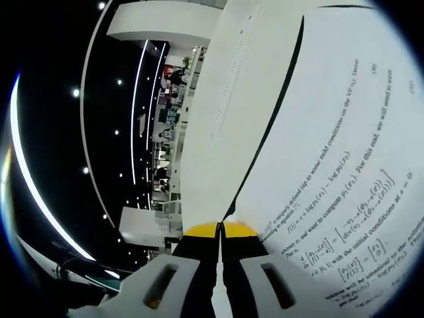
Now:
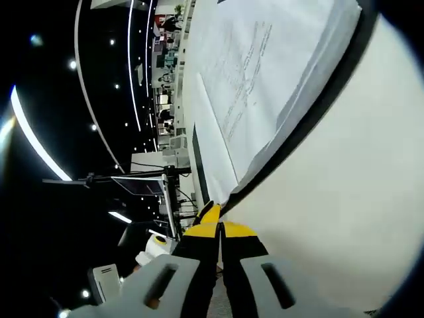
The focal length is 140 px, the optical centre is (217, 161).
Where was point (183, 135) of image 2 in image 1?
[178, 200]
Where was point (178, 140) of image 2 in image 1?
[172, 205]
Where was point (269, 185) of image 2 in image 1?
out of view
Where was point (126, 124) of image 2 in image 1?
[120, 175]
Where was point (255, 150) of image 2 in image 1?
out of view
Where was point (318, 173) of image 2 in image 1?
out of view
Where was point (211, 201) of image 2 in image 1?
out of view
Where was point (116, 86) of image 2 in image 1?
[116, 132]
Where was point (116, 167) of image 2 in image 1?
[105, 217]
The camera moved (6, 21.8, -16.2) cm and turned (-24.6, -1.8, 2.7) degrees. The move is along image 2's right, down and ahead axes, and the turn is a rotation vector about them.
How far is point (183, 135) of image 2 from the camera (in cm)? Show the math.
Same point in image 1: (178, 200)
Lens distortion: small
With the camera's turn undone = (178, 200) rotated by (24.6, 1.8, -2.7) degrees = (184, 140)
Disparity in y = 140 - 135 = 5 px, too small to triangulate
Depth by eye ~ 314.2 cm
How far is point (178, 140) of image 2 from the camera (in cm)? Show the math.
Same point in image 1: (172, 205)
Lens distortion: small
With the camera's turn undone = (172, 205) rotated by (24.6, 1.8, -2.7) degrees = (179, 145)
Disparity in y = 145 - 140 = 5 px, too small to triangulate
Depth by eye ~ 325.7 cm
